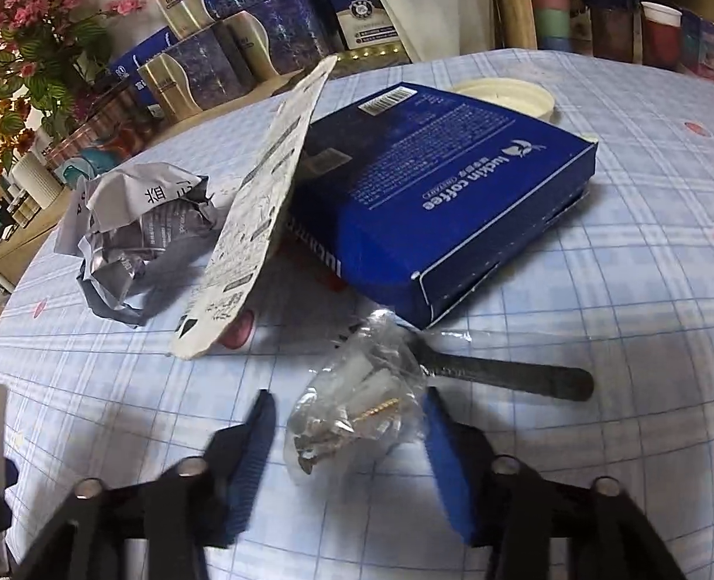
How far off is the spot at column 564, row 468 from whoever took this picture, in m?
About 0.098 m.
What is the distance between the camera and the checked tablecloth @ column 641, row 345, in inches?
Looks like 4.5 in.
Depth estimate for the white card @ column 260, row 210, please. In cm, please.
14.5 cm.
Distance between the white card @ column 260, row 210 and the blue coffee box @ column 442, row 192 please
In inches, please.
Roughly 2.9 in in a straight line.
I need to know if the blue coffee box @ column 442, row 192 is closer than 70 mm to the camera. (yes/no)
No.
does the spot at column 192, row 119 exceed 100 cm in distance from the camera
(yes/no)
No.
